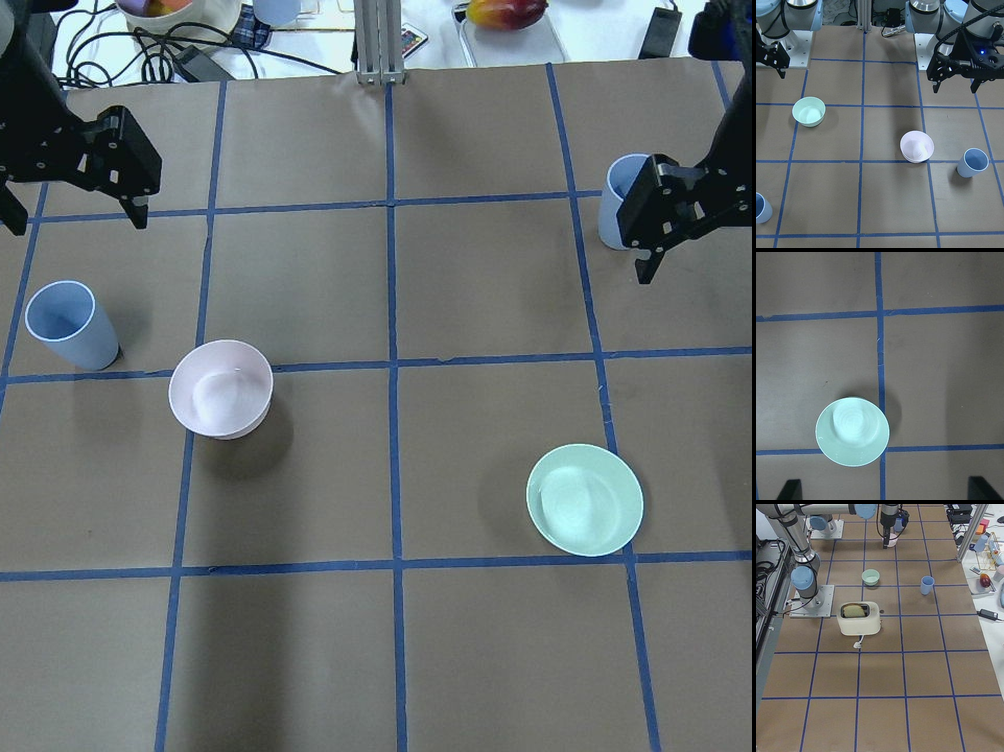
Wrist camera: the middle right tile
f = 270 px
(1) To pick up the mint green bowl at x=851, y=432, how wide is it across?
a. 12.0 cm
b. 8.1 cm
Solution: a. 12.0 cm
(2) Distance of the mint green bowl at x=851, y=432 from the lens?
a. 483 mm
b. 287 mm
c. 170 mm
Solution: a. 483 mm
